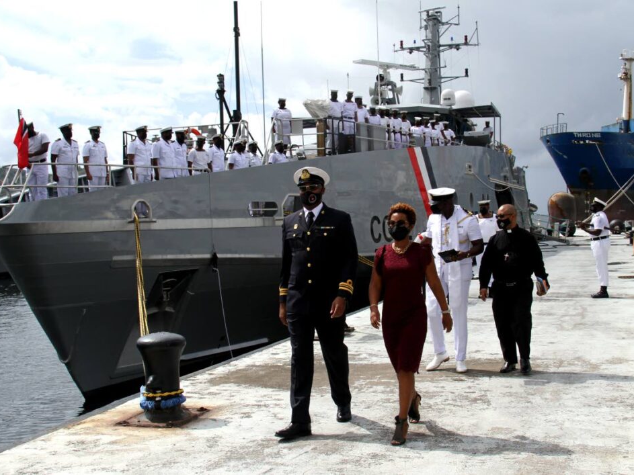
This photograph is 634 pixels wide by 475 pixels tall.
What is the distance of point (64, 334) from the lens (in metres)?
9.58

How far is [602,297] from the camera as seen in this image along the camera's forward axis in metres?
11.9

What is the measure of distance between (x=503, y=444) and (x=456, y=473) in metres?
0.63

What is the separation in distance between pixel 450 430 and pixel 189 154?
8272mm

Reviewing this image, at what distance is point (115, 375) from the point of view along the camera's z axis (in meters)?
10.0

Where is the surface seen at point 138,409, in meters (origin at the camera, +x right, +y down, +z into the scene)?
(-1.37, 1.33, 5.86)

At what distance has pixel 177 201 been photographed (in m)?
10.6

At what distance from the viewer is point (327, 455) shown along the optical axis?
444 centimetres

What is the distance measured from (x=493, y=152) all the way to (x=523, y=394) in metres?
17.7

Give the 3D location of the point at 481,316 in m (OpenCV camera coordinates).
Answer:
(2.20, 1.07, 10.21)

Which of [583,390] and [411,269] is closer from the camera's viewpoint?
[411,269]

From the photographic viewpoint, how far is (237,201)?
11482mm

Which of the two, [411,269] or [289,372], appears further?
[289,372]

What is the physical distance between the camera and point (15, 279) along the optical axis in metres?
9.45

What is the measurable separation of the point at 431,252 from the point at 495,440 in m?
1.27

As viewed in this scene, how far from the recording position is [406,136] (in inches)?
681

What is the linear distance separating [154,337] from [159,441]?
33.2 inches

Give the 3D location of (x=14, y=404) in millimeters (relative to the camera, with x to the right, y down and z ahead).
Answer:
(-4647, 2571, 11662)

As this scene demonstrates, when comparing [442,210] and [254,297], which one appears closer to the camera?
[442,210]

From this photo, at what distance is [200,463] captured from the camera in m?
4.37

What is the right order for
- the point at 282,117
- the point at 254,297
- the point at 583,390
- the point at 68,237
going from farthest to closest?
the point at 282,117
the point at 254,297
the point at 68,237
the point at 583,390

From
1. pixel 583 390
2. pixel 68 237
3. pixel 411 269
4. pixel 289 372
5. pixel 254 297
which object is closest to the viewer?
pixel 411 269

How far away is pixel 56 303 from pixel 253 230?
3.34 m
